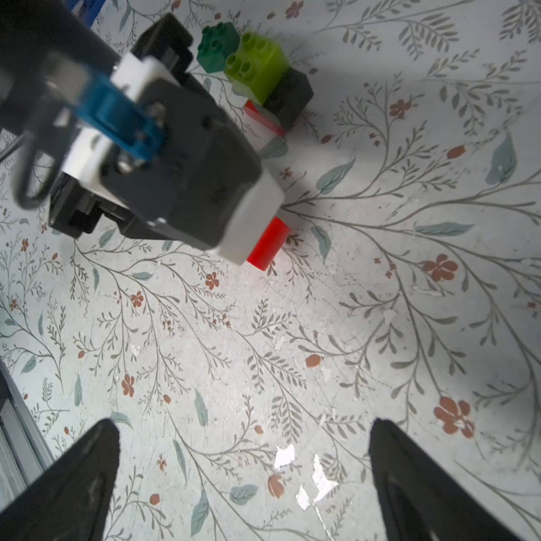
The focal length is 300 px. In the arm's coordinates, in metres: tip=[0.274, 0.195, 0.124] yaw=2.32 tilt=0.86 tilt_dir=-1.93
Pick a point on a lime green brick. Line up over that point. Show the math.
Lime green brick: pixel (256, 66)
Spot straight below the gripper: (333, 397)
Error right in the image ~ -0.022 m
Error up in the image ~ 0.199 m
Image right, in the arm's axes = (cos(yaw), sin(yaw)) = (cos(2.32), sin(2.32)) = (-0.681, 0.732)
Image up, in the arm's axes = (-sin(yaw), cos(yaw)) = (-0.732, -0.681)
Move = error right * image right + error up * image up = -0.022 * (-0.681, 0.732) + 0.199 * (-0.732, -0.681) = (-0.131, -0.152) m
Goal = tip + move = (0.274, 0.195) + (-0.131, -0.152) = (0.143, 0.043) m
Distance to move = sqrt((-0.131)**2 + (-0.152)**2) = 0.201 m
Lined up before moving (within 0.02 m)? 0.201 >= 0.02, so no
